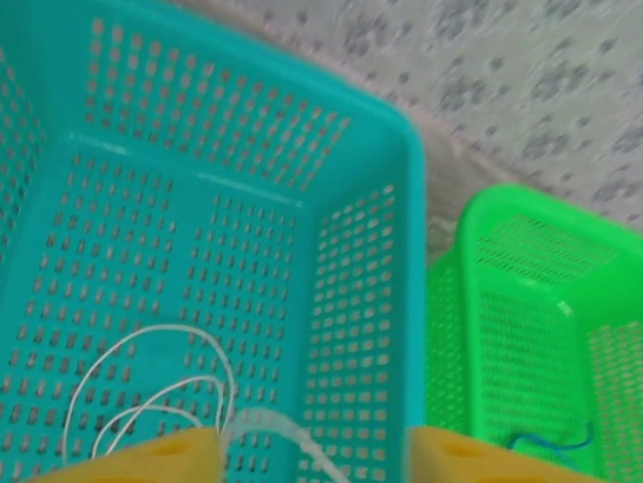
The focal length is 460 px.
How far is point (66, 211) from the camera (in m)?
0.302
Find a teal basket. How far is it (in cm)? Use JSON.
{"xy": [139, 168], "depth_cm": 33.1}
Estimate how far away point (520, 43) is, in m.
0.401
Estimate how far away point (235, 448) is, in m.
0.304
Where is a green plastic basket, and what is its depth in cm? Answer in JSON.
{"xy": [553, 304], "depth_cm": 46.9}
